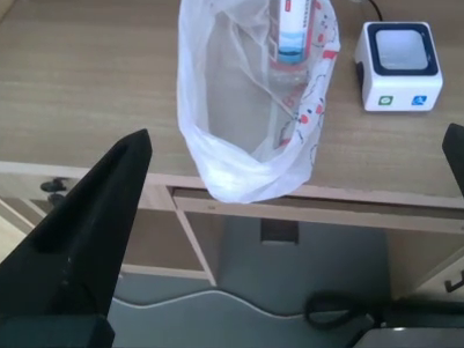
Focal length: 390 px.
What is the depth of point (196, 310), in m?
1.052
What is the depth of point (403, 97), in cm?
50.4
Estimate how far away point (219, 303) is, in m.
1.061
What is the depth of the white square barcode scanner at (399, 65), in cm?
53.6
